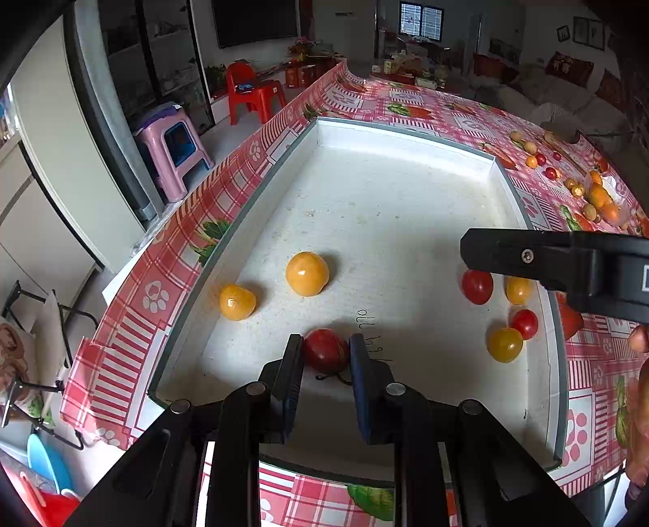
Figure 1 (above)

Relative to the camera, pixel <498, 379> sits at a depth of 0.115 m.
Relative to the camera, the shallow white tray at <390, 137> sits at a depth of 0.234 m.
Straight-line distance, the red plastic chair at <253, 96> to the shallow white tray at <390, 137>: 1.822 m.
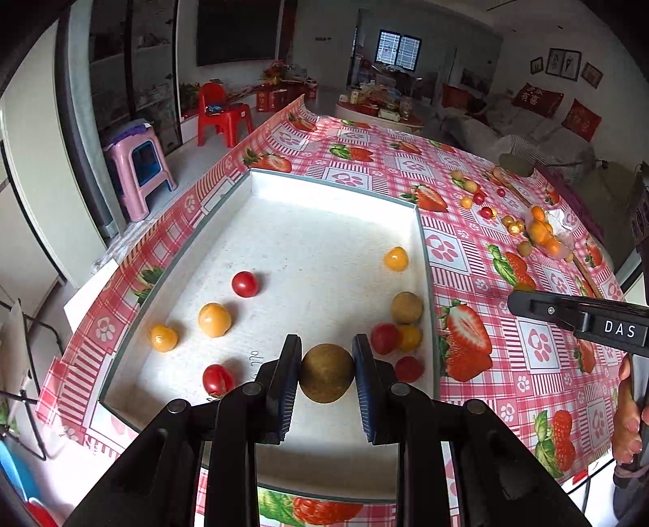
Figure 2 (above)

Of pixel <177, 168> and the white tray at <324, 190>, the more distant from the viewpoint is pixel <177, 168>.
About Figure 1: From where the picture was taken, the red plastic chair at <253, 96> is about 1.455 m away.
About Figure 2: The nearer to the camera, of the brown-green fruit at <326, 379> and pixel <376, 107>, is the brown-green fruit at <326, 379>.
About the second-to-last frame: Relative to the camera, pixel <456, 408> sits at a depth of 0.066 m.
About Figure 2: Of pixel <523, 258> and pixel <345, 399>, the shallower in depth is pixel <345, 399>.
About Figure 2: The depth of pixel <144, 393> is 0.131 m.
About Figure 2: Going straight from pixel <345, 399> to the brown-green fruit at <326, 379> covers 0.074 m.
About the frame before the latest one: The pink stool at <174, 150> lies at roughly 1.036 m from the camera.
